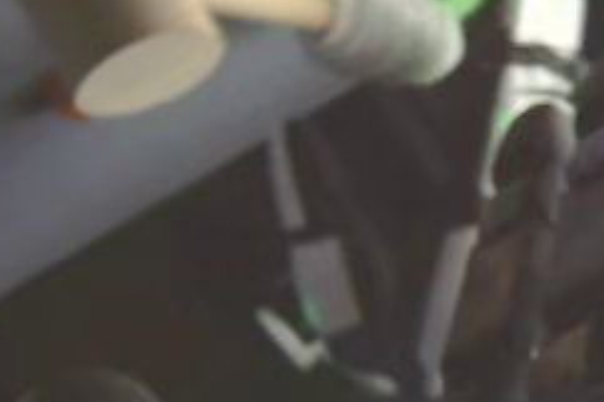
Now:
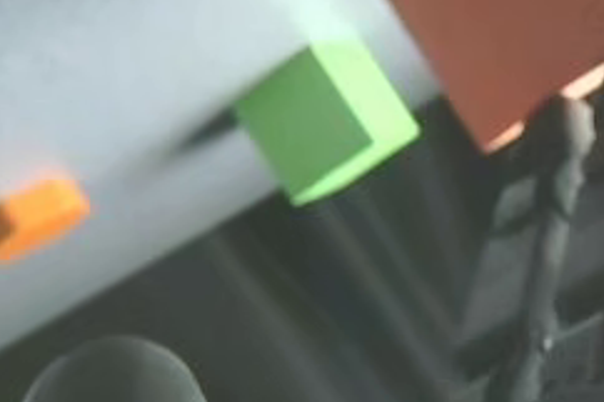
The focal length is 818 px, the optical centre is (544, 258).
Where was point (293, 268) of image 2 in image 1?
[366, 170]
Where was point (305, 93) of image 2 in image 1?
out of view
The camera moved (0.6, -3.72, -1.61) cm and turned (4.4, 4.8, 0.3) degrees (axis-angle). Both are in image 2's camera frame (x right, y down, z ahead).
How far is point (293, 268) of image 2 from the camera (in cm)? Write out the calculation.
In image 1: (366, 170)
Lens distortion: small
With the camera's turn undone = (366, 170) rotated by (-4.4, -4.8, -0.3) degrees = (294, 233)
Shift in y = 233 - 268 = -35 px
Pixels from centre = 233 - 258 = -25 px
Depth = (focal length · move down - pixels from centre · move ahead) / shift = (818 · (-3.72) - (-25) · (-1.61)) / (-35) = (-3042.96 - 40.25) / (-35) = -3083.21 / (-35) = 88.1 cm
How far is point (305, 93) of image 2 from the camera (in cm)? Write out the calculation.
In image 1: out of view, so can't triangulate
Depth by eye ≈ 41.8 cm
